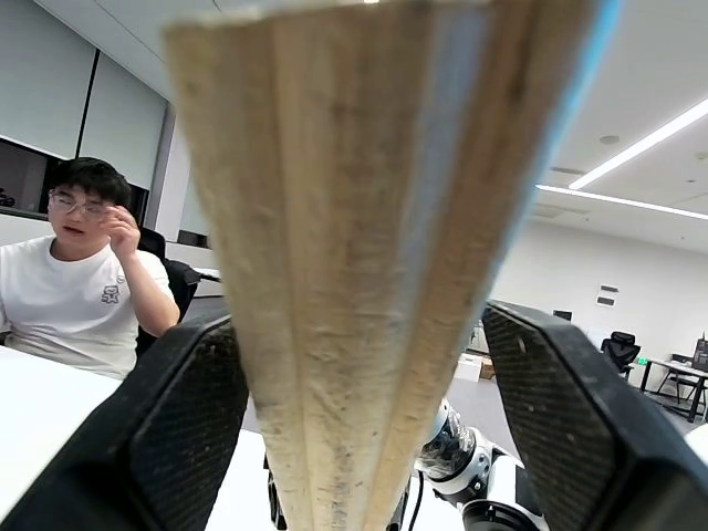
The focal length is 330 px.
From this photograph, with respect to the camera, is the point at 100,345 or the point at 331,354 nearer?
the point at 331,354

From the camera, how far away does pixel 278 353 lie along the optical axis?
2.68 inches

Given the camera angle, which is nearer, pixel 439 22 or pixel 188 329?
pixel 439 22

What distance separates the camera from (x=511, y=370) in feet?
0.250

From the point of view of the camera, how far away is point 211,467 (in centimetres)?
6.8

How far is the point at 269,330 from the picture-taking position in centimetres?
6.5

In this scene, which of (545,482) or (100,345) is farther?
(100,345)

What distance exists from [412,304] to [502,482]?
33.6 cm

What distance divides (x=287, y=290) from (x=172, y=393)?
0.025 meters

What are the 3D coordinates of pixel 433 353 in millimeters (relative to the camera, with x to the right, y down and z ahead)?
(14, 14, 69)

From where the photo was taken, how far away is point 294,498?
0.101 m

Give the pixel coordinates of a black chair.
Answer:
(622,345)

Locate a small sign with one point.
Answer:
[606, 294]

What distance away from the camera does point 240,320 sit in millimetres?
65

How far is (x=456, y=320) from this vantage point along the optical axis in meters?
0.064

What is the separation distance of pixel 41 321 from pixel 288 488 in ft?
3.738

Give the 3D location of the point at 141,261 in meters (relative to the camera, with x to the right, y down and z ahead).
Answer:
(-0.608, -0.070, 0.908)

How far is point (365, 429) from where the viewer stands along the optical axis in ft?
0.264
